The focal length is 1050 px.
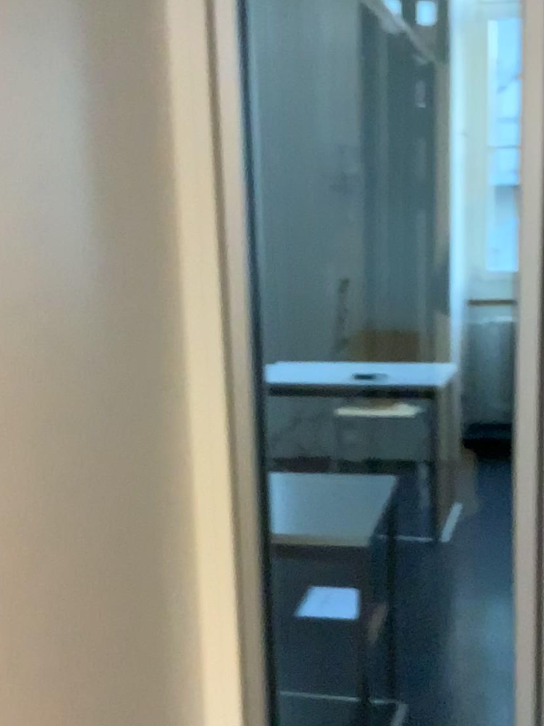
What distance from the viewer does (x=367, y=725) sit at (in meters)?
3.09

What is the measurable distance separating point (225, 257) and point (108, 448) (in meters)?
0.40

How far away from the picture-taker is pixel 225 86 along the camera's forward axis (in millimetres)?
1587

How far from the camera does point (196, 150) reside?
1586 millimetres

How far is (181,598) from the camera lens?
1650mm

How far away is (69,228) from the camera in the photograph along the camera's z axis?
125 centimetres

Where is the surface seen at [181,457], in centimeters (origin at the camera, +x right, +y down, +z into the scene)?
(-14, 15, 163)

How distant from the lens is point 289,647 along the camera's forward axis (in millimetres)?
3619

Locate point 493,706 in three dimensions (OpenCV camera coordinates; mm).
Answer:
(689, 1067, 3197)

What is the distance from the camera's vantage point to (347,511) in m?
3.02

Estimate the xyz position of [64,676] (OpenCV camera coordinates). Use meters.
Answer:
(-0.25, 0.37, 1.23)

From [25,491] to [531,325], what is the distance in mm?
769

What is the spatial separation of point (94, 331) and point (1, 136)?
301 millimetres

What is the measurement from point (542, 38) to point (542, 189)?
0.66 feet

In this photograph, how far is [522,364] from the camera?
153 centimetres

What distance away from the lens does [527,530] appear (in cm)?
154
